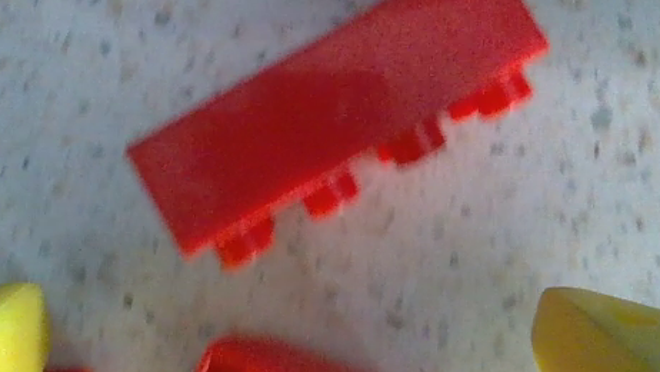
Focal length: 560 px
- end effector centering move for the red lego near [442, 47]: 23 mm to the right, 43 mm up
- the red lego near [442, 47] forward separation from the jaw tips along the gripper's axis: 11 mm
